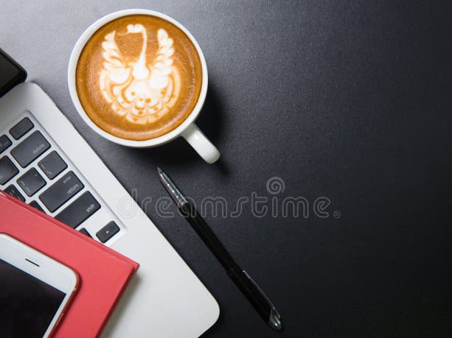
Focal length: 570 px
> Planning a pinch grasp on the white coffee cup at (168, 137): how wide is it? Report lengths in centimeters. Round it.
About 9 cm, judging by the image.
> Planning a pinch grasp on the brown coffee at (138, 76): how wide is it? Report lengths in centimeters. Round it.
About 9 cm, judging by the image.
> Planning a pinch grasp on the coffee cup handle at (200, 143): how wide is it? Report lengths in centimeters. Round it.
About 1 cm, judging by the image.
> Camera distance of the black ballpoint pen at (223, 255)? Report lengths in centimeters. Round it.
Roughly 42 cm from the viewpoint.
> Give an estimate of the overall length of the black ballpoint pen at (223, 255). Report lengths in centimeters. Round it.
I make the black ballpoint pen at (223, 255) about 15 cm.
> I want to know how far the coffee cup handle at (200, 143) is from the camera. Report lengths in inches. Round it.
15 in or so.
